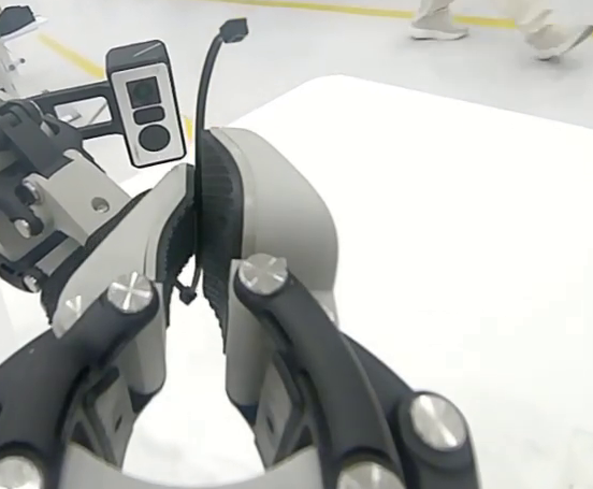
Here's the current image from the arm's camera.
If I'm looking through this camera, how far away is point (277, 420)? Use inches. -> Roughly 3.4 inches
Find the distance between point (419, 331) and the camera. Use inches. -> Roughly 16.1 inches
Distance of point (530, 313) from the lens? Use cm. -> Roughly 41.0 centimetres
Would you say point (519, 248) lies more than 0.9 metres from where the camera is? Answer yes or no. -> No
